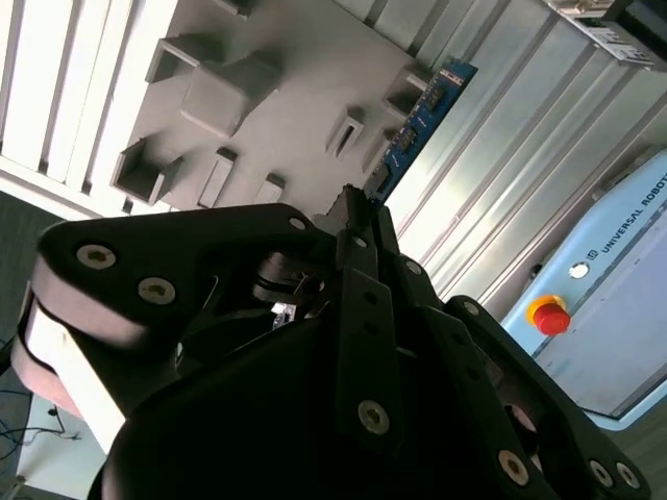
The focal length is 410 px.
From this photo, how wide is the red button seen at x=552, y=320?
1.1 in
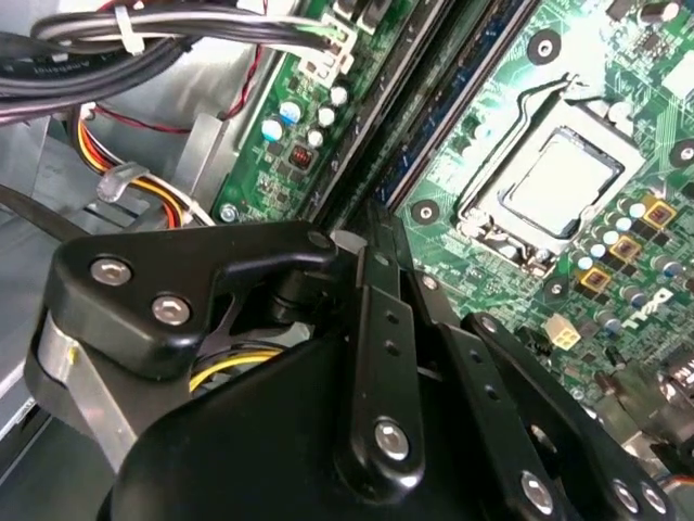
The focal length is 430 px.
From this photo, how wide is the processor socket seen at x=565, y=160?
2.6 in
